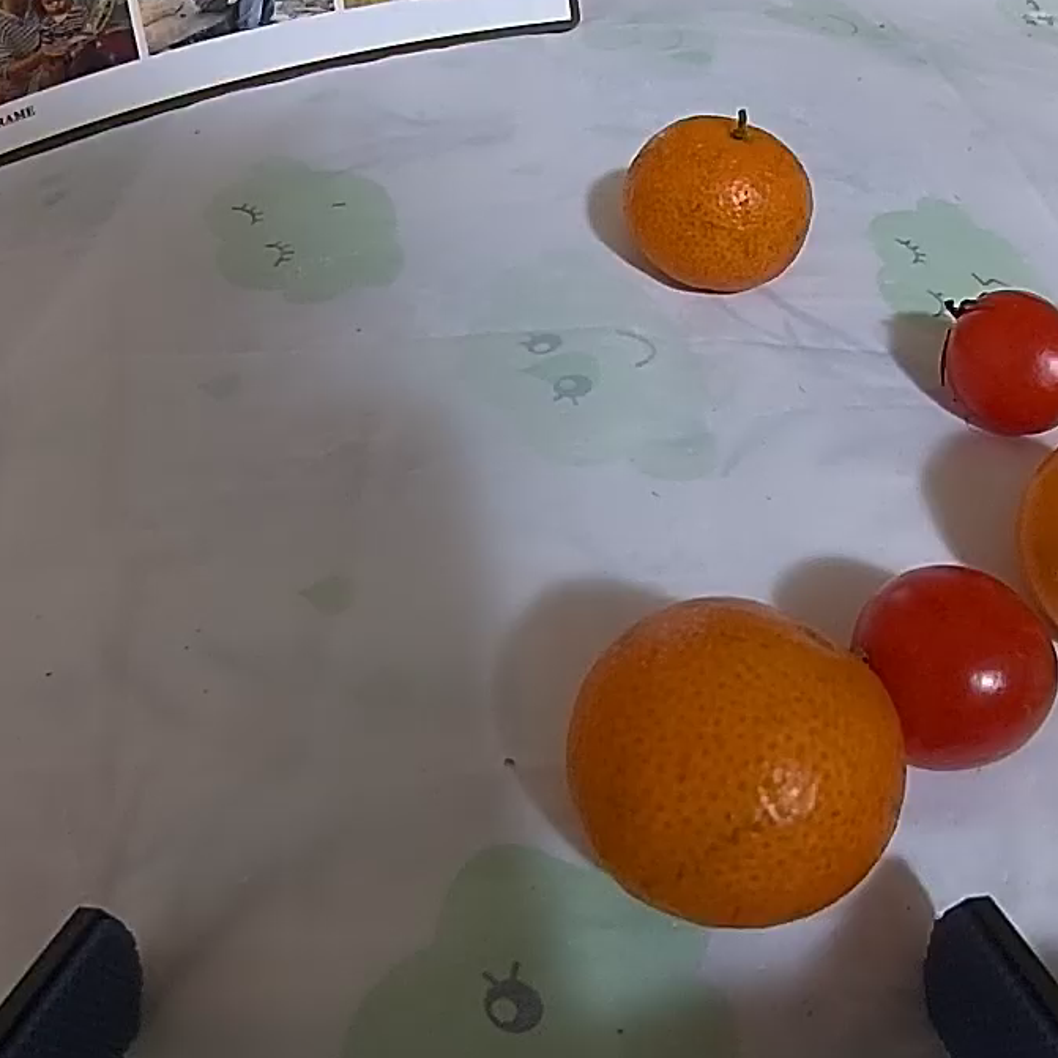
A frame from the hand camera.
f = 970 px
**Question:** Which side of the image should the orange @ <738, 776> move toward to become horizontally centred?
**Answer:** Left.

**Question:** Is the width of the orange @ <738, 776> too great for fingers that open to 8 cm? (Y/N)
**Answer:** N.

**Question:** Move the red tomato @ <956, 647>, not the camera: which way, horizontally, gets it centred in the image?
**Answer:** Left.

